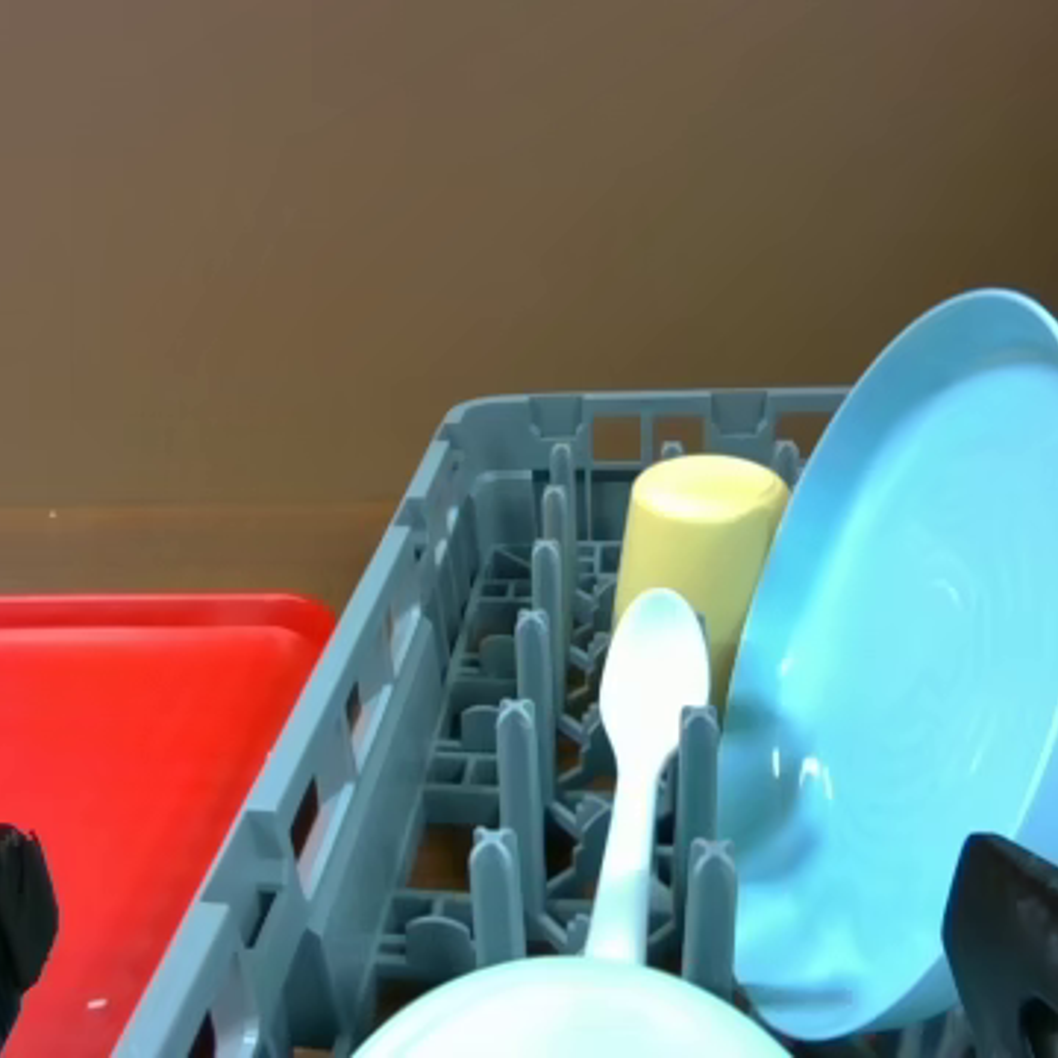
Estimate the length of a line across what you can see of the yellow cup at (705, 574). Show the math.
True span ≈ 4.6 cm
Edges: (623, 548), (755, 590)
Span in the image = √((755 − 623)² + (590 − 548)²) = 139 px
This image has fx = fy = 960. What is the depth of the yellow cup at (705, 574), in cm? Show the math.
Distance from the camera = focal length × true span / span in the image = 960 × 4.6 / 139 = 31.8 cm
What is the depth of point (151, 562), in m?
0.581
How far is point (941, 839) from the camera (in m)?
0.219
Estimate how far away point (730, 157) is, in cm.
53.5
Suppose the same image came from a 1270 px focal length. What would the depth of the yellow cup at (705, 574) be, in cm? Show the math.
Distance from the camera = focal length × true span / span in the image = 1270 × 4.6 / 139 = 42.0 cm
